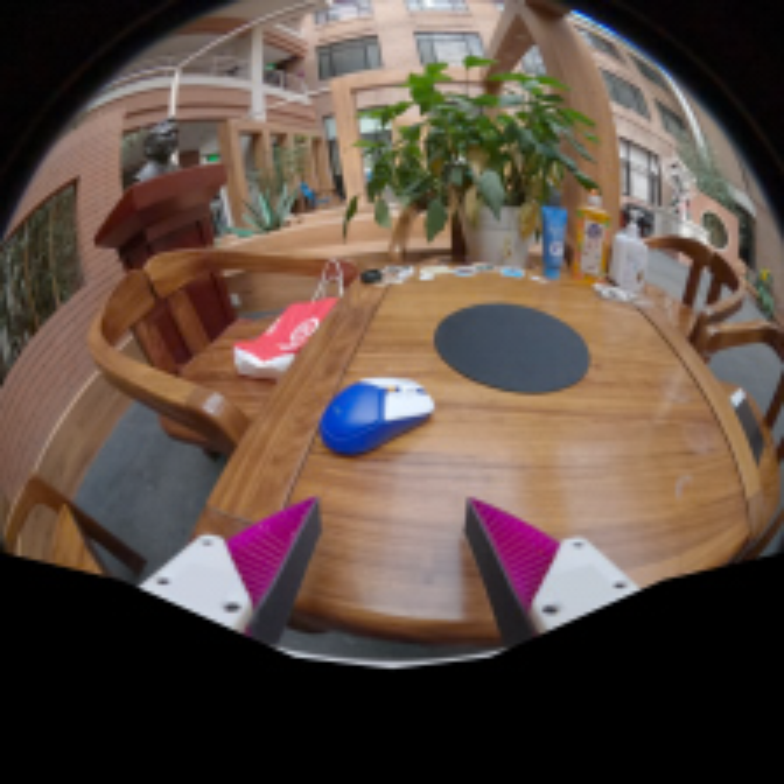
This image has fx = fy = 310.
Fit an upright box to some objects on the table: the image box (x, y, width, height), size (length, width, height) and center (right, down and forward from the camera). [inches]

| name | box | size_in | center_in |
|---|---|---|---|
| blue and white mouse | [318, 378, 116, 77] | [3.9, 2.1, 1.5] | [-0.6, 0.9, 10.7] |

